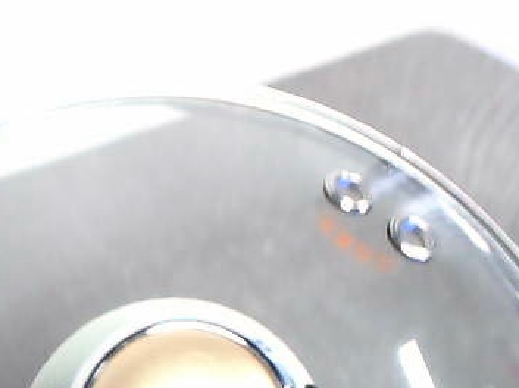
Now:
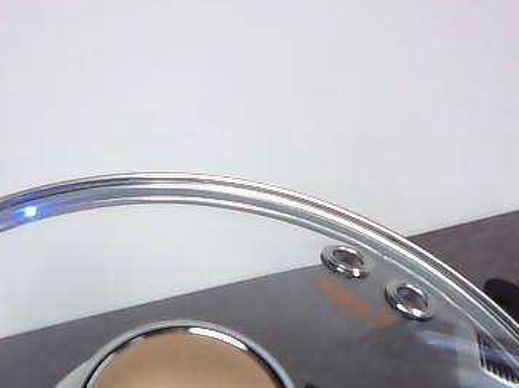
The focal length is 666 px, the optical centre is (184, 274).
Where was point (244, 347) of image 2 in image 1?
moved
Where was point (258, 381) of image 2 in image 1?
moved
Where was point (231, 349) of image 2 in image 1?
moved
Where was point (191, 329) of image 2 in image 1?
moved
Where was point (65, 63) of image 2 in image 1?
out of view
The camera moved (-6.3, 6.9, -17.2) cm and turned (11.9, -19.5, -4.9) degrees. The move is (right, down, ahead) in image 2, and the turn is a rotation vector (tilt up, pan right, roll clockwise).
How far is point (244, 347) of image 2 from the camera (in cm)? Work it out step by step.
In image 1: it moved, so can't triangulate
Estimated depth ≈ 12.1 cm
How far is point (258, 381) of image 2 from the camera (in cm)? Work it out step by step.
In image 1: it moved, so can't triangulate
Estimated depth ≈ 11.7 cm
